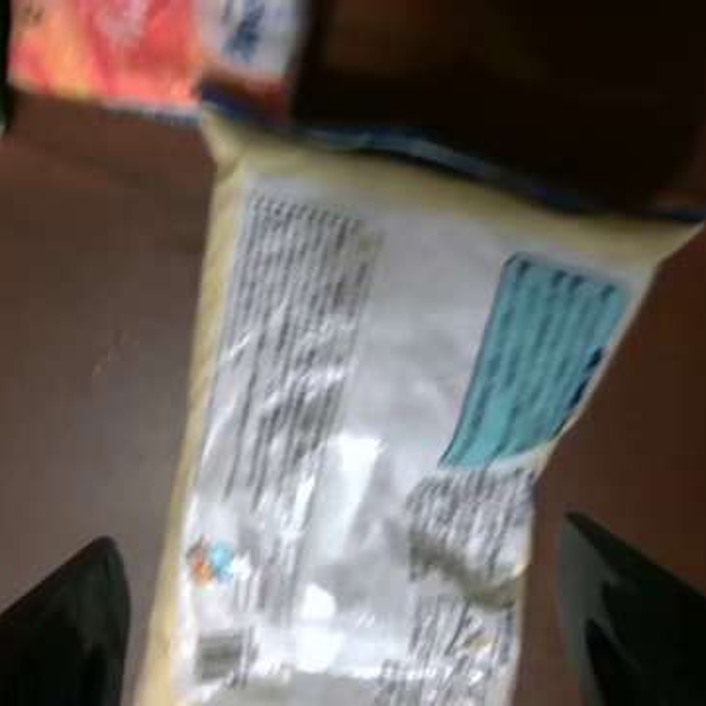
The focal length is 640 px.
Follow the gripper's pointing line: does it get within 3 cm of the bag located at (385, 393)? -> Yes
